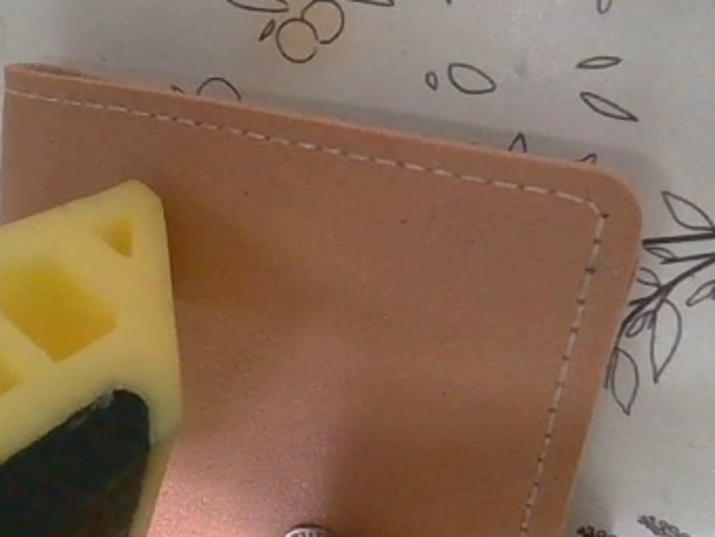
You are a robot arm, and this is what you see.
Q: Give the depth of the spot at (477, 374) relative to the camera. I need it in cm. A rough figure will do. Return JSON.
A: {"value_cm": 9}
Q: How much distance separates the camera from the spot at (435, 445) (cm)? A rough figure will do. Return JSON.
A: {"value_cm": 9}
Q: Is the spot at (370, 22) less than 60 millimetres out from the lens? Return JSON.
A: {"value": false}
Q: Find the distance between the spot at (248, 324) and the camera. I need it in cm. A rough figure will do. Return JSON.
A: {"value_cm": 10}
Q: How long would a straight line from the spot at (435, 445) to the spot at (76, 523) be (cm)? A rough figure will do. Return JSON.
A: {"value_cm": 5}
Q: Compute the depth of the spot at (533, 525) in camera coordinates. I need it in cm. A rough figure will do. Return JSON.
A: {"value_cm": 9}
